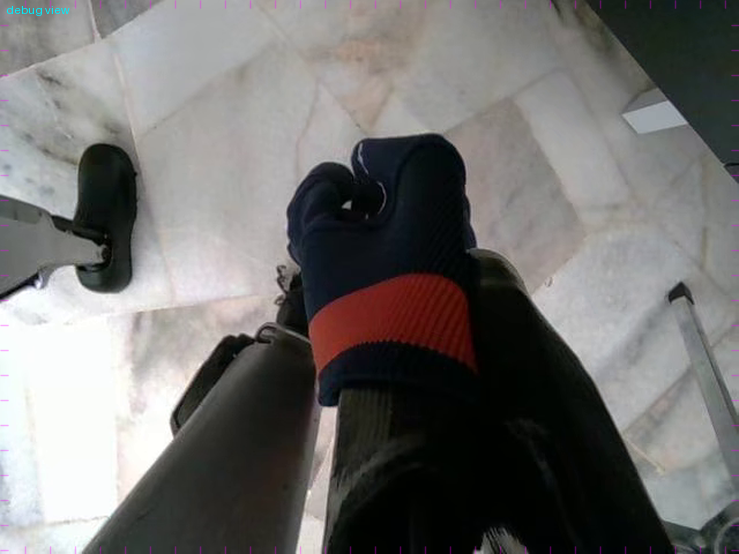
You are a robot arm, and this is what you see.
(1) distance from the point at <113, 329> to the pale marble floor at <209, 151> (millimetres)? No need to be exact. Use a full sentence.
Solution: In the real scene, the point at <113, 329> and the pale marble floor at <209, 151> are separated by 285 mm, point to point.
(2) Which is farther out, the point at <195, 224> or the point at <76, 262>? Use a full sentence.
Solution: Between the point at <195, 224> and the point at <76, 262>, the greater distance from the camera belongs to the point at <195, 224>.
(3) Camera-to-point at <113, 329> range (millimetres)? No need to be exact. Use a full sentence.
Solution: The estimated depth of the point at <113, 329> from the camera is 655 mm.
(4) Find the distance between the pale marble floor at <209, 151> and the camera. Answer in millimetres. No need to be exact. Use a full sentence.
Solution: The range from the camera to the pale marble floor at <209, 151> is 612 mm.
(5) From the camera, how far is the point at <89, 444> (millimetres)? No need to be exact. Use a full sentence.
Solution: The distance from the camera to the point at <89, 444> is 693 mm.
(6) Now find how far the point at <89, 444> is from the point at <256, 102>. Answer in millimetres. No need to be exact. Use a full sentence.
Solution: The distance from the point at <256, 102> to the point at <89, 444> is 556 mm.
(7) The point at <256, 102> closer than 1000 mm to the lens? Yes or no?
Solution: Yes
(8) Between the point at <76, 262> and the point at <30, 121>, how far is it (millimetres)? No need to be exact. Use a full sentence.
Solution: The distance separating the point at <30, 121> and the point at <76, 262> is roughly 214 mm.
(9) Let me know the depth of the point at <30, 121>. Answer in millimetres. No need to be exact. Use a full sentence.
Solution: The point at <30, 121> sits 598 mm from the camera.
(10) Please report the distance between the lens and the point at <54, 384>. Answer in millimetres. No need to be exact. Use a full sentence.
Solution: From the viewpoint of this photo, the point at <54, 384> is 671 mm away.
